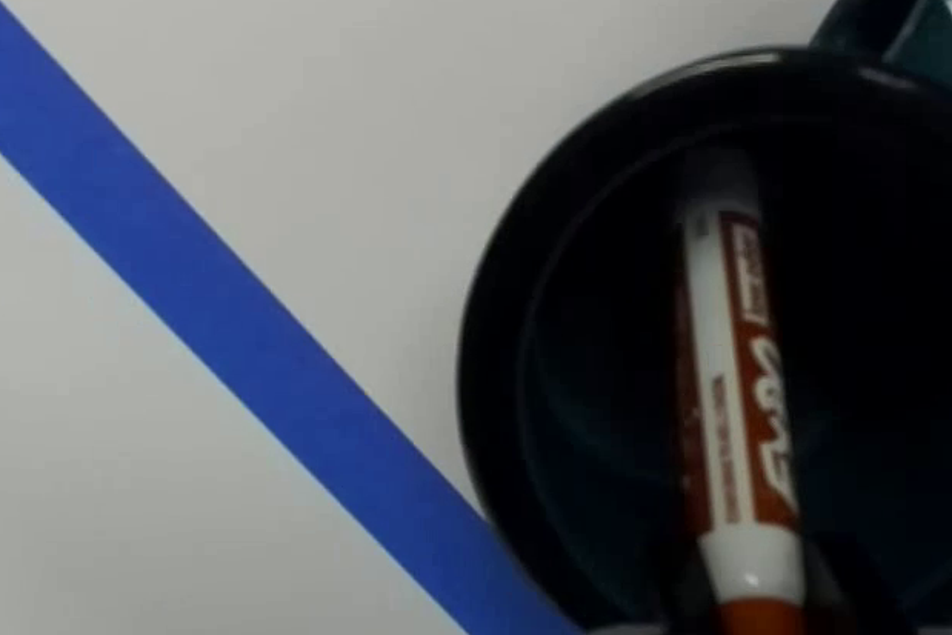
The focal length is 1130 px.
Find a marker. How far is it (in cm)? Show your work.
Location: (732, 374)
Edge pixels: (686, 497), (793, 484)
Apparent size = √((793 - 686)² + (497 - 484)²) = 108 px
Physical size ≈ 1.6 cm
Depth = focal length × physical size / apparent size = 1130 × 1.6 / 108 = 16.7 cm
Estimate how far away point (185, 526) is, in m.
0.272
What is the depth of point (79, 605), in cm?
27.8
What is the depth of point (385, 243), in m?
0.253
